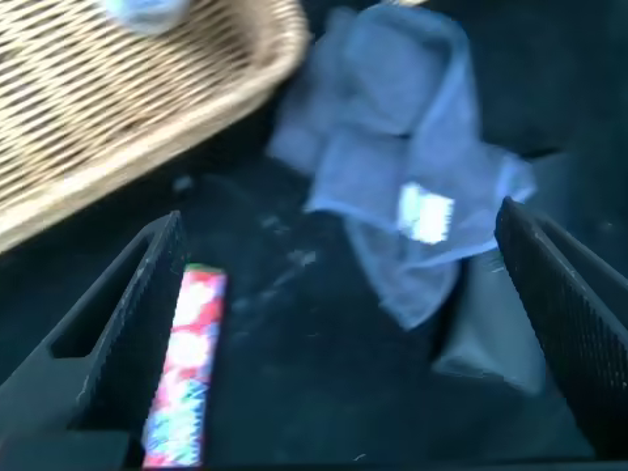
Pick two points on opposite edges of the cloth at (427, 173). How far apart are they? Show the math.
Real size: about 16.5 cm
Opposite edges: (320, 39), (487, 249)
Size in pixels = sqrt((487 - 320)^2 + (249 - 39)^2) = 268 px
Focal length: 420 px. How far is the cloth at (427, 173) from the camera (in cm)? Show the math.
Distance from the camera = focal length * real size / size in pixels = 420 * 16.5 / 268 = 25.9 cm
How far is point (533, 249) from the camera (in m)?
0.102
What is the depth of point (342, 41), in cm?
25.3
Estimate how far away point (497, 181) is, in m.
0.267
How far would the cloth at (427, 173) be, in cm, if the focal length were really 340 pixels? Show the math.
Distance from the camera = focal length * real size / size in pixels = 340 * 16.5 / 268 = 20.9 cm
